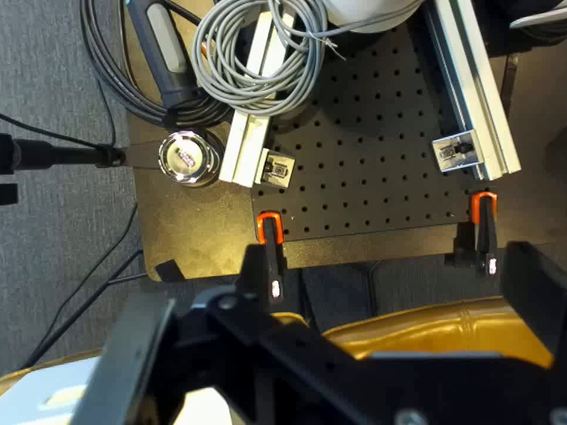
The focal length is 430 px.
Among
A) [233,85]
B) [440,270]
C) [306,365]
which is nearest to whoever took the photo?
[306,365]

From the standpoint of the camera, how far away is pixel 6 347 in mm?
1321

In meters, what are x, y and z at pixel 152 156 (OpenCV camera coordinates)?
(-0.175, -0.076, 0.595)

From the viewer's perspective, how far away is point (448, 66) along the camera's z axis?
0.514 meters

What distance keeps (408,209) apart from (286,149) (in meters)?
0.179

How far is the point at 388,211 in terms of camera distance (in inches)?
22.32

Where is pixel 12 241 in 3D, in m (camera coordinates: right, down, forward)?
(-0.770, 0.082, 1.286)

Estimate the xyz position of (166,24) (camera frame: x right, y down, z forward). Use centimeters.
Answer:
(-13.2, -21.5, 50.4)

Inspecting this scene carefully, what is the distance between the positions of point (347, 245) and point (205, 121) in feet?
0.814

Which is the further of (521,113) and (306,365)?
(521,113)

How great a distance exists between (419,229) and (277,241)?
19.1 cm

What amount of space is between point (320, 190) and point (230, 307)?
0.466 m

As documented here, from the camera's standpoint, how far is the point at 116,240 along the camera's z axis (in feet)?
4.205

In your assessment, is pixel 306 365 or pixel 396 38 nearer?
pixel 306 365

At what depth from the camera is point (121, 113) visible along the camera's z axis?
125.3 centimetres

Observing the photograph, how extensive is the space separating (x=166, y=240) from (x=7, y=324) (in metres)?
0.993

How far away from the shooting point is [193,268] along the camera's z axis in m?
0.610

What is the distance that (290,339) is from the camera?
9.3cm

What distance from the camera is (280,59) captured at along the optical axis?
499 mm

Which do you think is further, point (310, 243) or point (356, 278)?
point (356, 278)

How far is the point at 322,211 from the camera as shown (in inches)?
22.66

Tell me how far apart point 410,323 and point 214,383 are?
0.547 m

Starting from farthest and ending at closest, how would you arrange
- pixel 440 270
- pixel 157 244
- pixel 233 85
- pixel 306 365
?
1. pixel 440 270
2. pixel 157 244
3. pixel 233 85
4. pixel 306 365
